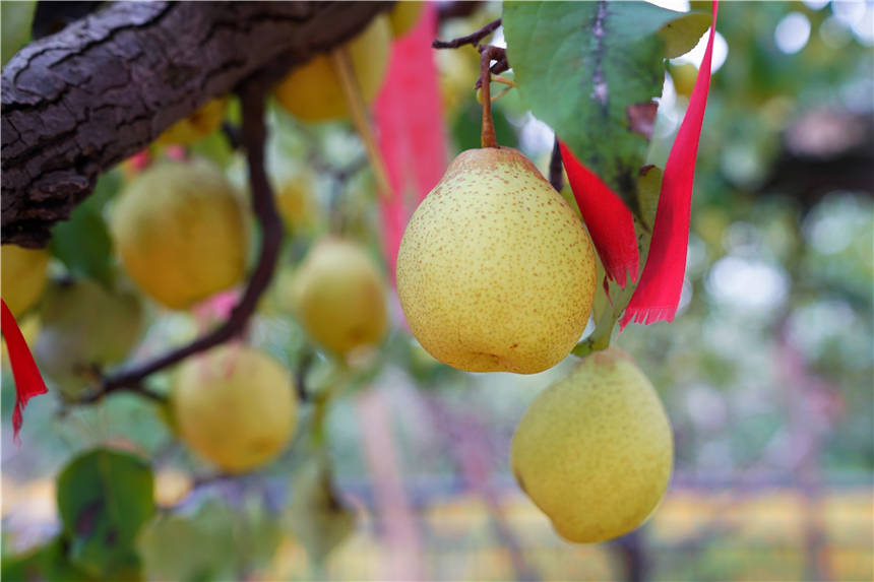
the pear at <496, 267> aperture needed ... 8.2 cm
